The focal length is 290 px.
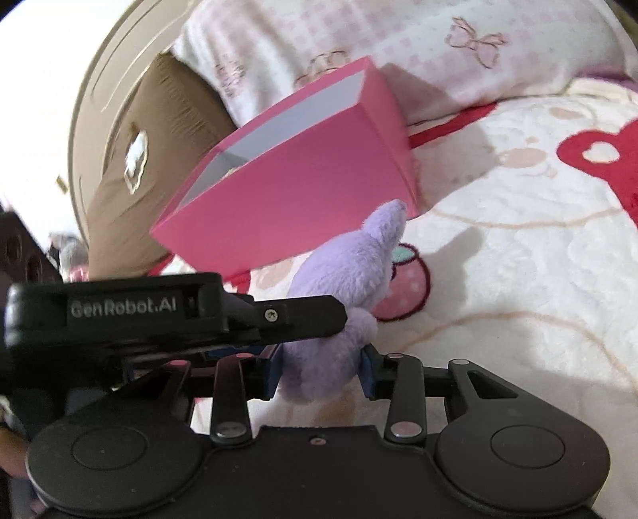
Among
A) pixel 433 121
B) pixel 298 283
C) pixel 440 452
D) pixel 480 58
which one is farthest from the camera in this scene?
pixel 433 121

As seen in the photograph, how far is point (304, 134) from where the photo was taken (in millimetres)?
190

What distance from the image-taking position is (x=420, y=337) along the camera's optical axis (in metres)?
0.164

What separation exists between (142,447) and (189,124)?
54.4 centimetres

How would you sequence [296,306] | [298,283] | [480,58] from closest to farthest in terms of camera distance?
[296,306] → [298,283] → [480,58]

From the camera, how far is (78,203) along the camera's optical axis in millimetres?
836

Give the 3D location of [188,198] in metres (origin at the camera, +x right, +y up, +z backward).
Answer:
(-0.181, 0.111, -0.383)

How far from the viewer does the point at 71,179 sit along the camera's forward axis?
747 millimetres

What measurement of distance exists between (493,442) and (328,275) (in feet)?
0.348

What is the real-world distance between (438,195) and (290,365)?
0.191 m

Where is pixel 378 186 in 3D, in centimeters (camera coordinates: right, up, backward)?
(4.7, 6.8, -21.5)

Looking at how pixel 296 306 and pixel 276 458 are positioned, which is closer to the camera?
pixel 276 458

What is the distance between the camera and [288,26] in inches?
12.27

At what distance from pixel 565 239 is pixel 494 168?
0.101 meters

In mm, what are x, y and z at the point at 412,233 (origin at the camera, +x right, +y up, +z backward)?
(75, 34, -224)

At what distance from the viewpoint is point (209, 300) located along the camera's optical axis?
77 millimetres

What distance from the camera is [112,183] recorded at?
626 mm

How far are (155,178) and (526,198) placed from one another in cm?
59.4

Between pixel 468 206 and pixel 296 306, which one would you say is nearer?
pixel 296 306

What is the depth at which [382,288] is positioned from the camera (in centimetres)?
14.7

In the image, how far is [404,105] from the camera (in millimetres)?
322

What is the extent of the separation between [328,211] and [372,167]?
5.8 centimetres
